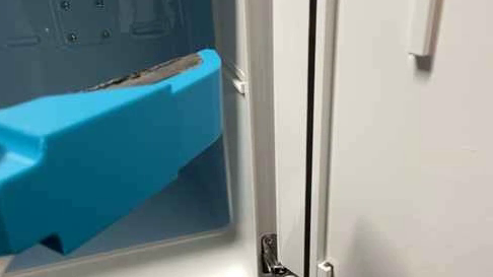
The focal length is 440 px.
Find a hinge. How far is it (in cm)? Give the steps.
Pixel: (273, 266)
Opposite edges: (262, 235), (278, 275)
Size in the image = sqrt((278 - 262)**2 + (275 - 235)**2) = 43 px
True size ~ 3.0 cm
Depth = focal length * true size / size in the image = 440 * 3.0 / 43 = 30.7 cm
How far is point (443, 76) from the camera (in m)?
0.18
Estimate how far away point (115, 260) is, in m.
0.38
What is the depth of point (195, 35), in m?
0.43
